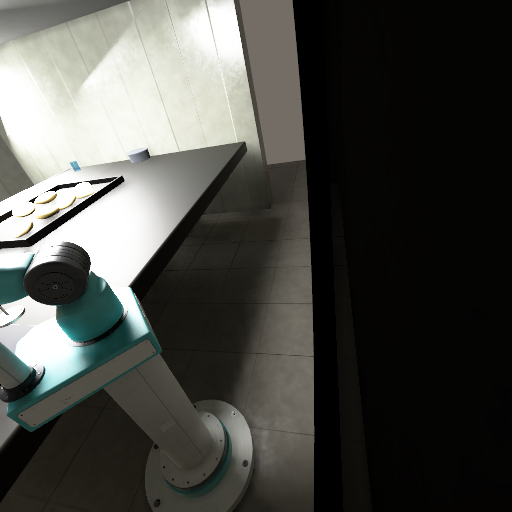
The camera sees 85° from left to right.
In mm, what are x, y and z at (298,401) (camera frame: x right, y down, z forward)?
(208, 714, 1367)

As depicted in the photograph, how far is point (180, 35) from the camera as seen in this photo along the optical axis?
2319 millimetres

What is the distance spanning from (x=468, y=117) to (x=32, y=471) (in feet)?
6.65

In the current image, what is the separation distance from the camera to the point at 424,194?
0.997 ft

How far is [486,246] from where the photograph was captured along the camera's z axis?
186 mm

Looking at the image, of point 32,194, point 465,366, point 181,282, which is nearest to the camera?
point 465,366

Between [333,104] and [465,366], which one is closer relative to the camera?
[465,366]

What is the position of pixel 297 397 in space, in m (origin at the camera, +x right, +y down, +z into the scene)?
(0.206, 0.702, 1.384)

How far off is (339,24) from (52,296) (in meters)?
2.19

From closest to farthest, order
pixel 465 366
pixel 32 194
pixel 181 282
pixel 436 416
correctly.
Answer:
pixel 465 366 → pixel 436 416 → pixel 181 282 → pixel 32 194

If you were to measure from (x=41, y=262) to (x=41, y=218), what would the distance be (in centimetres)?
160.2

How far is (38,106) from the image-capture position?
292.7 centimetres

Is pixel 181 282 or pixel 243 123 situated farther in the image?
pixel 243 123

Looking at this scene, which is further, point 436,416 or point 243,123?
point 243,123

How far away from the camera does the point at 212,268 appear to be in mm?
2415

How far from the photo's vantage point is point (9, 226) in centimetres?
189.2

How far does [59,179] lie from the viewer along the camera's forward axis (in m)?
2.83

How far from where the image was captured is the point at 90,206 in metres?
1.94

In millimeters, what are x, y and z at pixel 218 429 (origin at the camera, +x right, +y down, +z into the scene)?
(-161, 746, 1199)

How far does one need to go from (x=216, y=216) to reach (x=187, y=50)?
1559mm

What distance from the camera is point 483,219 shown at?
188 mm

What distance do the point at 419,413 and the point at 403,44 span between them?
0.48 m

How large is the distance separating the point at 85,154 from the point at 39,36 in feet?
3.45
